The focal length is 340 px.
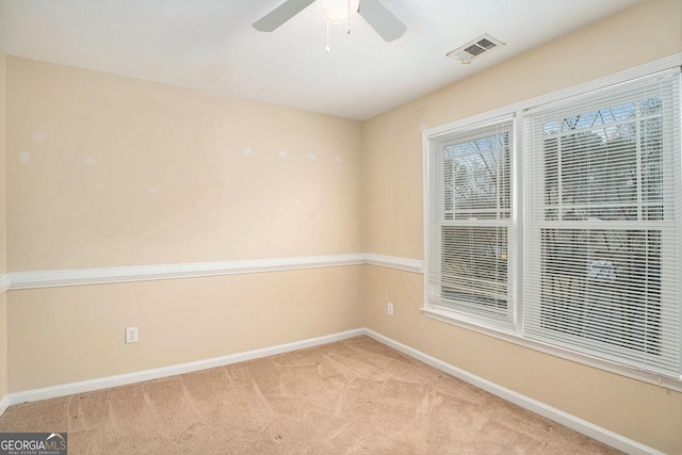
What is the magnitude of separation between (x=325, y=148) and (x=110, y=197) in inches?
81.9

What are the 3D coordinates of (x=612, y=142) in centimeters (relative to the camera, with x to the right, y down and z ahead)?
(160, -50, 203)

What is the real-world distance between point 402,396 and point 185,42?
2.93 metres

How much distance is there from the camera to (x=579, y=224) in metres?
2.17

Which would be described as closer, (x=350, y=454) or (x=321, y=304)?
(x=350, y=454)

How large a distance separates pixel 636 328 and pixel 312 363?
2.42 metres

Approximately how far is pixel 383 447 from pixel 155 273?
7.23 ft

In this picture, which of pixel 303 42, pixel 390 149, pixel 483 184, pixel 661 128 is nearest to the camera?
pixel 661 128

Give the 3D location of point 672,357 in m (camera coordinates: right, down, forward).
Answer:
(1.73, 0.68, 1.79)

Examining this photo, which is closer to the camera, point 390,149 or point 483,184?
point 483,184

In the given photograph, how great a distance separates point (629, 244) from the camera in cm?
197

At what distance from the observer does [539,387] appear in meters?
2.34

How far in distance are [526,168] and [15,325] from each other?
382 cm

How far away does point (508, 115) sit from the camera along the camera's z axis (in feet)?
8.32

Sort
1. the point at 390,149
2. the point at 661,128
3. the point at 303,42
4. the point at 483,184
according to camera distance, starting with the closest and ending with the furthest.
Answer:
the point at 661,128, the point at 303,42, the point at 483,184, the point at 390,149

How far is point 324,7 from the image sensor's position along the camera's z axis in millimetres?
1751

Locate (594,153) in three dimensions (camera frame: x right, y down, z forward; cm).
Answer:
(155, -45, 210)

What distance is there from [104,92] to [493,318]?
11.7 feet

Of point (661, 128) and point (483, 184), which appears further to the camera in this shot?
point (483, 184)

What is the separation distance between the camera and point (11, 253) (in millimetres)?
2451

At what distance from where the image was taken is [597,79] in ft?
6.75

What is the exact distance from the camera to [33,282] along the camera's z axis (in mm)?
2502

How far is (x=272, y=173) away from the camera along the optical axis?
3.47m
